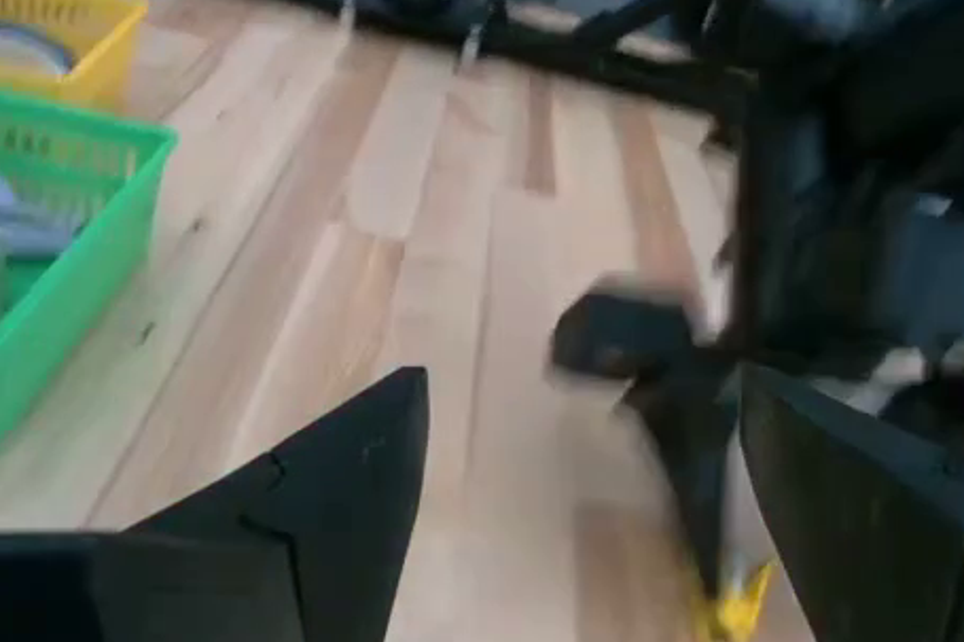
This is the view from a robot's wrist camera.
<question>Sideways distance, fingertips to the yellow basket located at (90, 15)?
Options: 25.7cm to the right | 25.7cm to the left</question>
<answer>25.7cm to the left</answer>
<question>How far must the jaws travel forward to reach the level of the yellow basket?
Options: 31.2cm | 17.7cm</question>
<answer>31.2cm</answer>
<question>How far is the yellow basket displaced vertically from the end effector's aim, in the end effector frame?
Options: 6.2cm down | 6.2cm up</question>
<answer>6.2cm up</answer>
